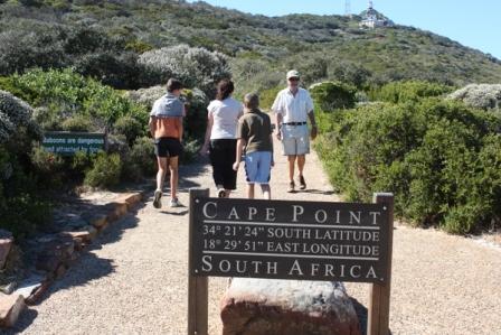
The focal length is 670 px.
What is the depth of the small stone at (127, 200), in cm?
900.0
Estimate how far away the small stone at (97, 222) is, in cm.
764.5
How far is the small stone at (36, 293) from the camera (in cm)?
553.7
